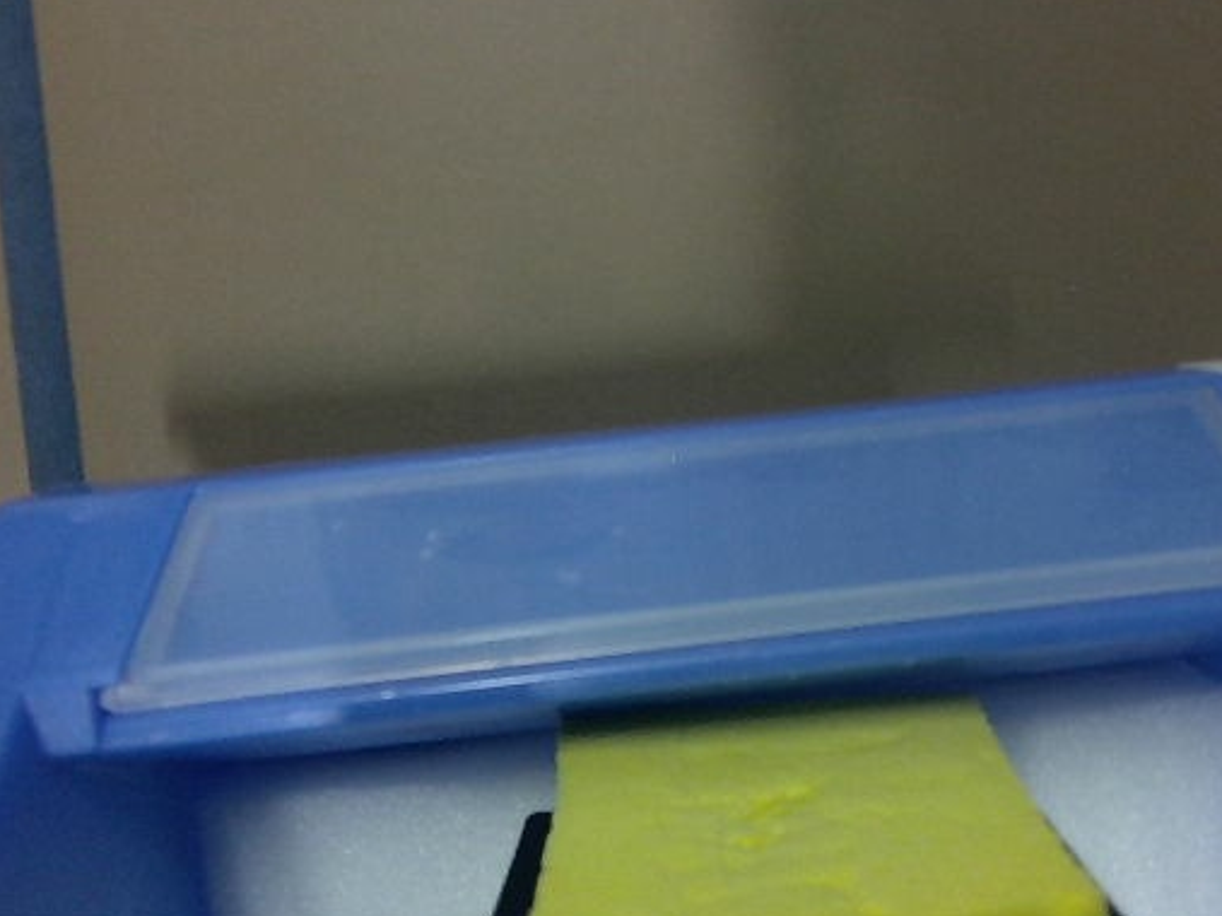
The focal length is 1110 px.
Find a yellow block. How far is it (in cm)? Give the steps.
Pixel: (847, 876)
Edge pixels: (543, 872), (1081, 872)
Size in pixels = 1081 - 543 = 538 px
True size ≈ 5.9 cm
Depth = focal length * true size / size in pixels = 1110 * 5.9 / 538 = 12.2 cm
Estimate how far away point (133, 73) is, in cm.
20.2
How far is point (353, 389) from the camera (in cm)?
20.9
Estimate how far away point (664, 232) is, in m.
0.21
